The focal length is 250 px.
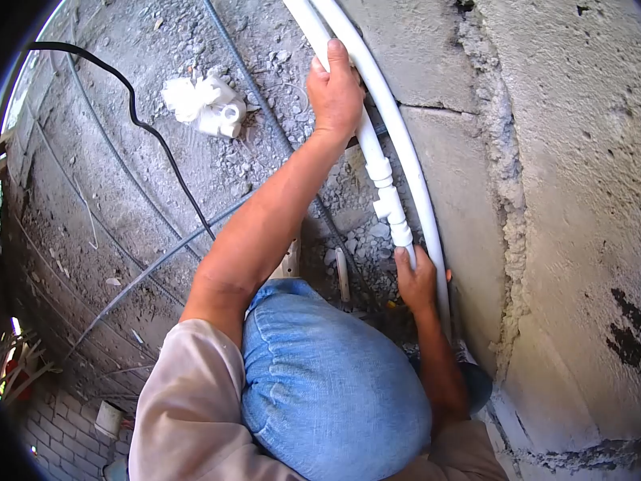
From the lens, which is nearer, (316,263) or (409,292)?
(409,292)

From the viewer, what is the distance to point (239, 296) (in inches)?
10.16

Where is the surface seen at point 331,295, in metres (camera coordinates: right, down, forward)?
(0.026, 0.137, 0.613)

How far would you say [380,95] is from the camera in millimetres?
269

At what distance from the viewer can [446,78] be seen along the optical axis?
14.2 cm

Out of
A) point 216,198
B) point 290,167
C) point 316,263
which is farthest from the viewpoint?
point 316,263

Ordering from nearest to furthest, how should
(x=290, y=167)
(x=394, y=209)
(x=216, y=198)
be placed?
(x=290, y=167) → (x=394, y=209) → (x=216, y=198)

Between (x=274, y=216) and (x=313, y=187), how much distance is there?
0.185 ft

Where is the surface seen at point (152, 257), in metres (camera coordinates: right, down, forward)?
(-0.421, 0.039, 0.510)

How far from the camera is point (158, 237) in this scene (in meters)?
0.483

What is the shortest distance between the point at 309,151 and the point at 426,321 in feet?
1.074

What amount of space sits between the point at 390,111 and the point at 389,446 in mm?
347

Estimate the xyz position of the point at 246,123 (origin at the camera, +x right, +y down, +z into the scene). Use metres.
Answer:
(-0.124, -0.189, 0.357)

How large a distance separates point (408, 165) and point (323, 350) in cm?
28.3

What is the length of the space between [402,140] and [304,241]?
0.994ft

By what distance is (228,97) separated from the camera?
0.986ft

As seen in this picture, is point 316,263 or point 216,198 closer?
point 216,198

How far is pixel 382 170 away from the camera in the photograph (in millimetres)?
325

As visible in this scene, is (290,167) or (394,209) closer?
(290,167)

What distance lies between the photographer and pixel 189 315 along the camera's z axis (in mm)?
209

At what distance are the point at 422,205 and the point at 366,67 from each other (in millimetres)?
225

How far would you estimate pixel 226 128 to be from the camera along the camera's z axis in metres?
0.330

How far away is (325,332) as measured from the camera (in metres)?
0.156
